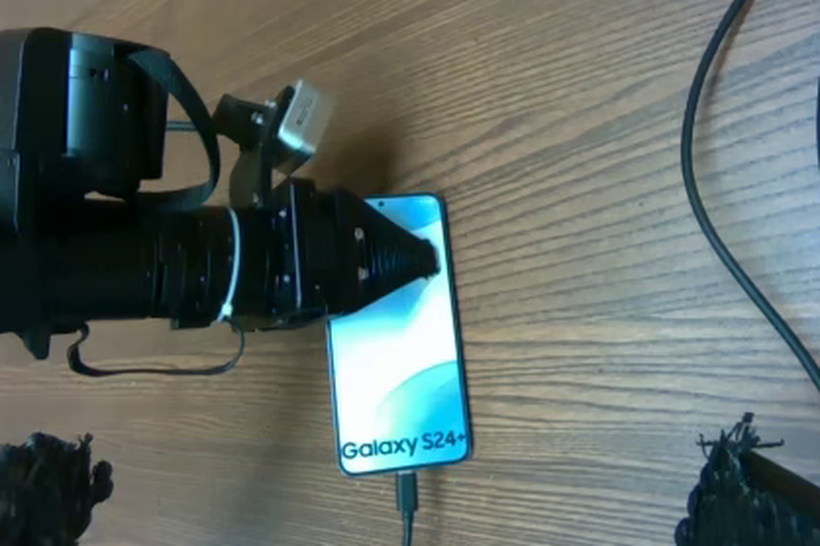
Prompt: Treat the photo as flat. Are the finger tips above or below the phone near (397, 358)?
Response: Below

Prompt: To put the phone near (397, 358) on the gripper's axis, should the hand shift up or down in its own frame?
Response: Down

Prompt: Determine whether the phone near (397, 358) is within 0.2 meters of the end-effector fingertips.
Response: No

